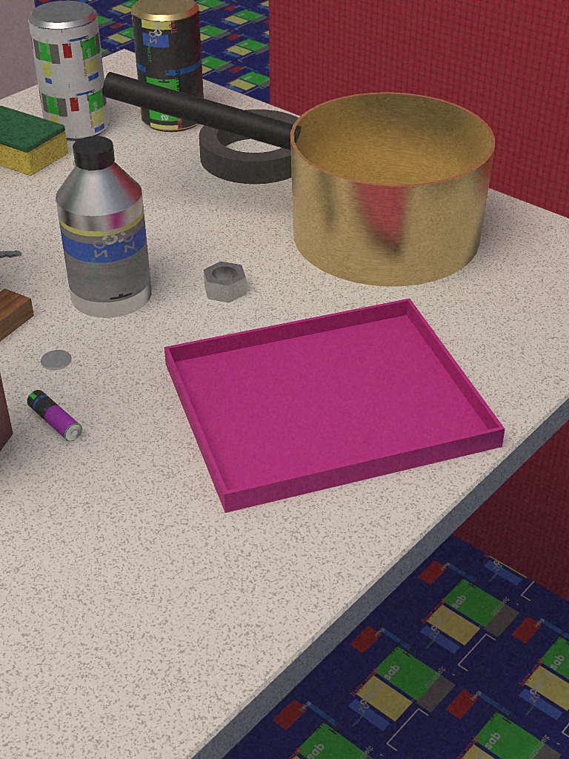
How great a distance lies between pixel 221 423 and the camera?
0.79m

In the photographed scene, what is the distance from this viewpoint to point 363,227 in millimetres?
894

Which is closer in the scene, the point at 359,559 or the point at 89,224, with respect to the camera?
the point at 359,559

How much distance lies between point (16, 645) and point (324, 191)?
1.427 feet

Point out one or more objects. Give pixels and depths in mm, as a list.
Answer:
- pot (367, 150): 1026 mm
- bottle (103, 233): 845 mm

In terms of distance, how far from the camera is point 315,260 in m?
0.94

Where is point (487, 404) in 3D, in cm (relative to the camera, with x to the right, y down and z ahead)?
(14.2, 1.7, 78.2)

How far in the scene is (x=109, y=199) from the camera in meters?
0.84

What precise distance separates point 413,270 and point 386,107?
0.18 m

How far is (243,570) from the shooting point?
0.69 m

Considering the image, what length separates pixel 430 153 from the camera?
101.6 cm

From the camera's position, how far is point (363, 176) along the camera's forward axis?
3.416 feet

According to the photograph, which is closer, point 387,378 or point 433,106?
point 387,378

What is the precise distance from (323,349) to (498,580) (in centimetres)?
95.6

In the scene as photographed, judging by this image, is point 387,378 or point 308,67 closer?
point 387,378

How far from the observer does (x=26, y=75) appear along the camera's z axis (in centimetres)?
144.3

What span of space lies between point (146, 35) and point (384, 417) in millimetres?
506

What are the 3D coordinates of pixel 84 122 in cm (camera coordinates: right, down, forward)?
(-20.1, -25.7, 111.8)
